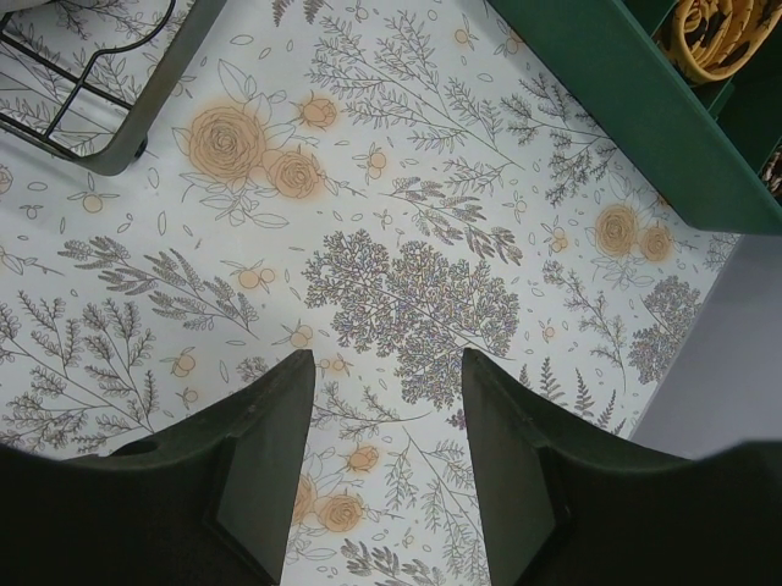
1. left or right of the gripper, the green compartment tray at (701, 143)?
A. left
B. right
B
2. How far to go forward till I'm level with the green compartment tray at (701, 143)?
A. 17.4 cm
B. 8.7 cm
A
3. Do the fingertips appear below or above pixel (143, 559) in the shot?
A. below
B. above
B
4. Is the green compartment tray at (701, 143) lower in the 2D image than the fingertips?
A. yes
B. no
B
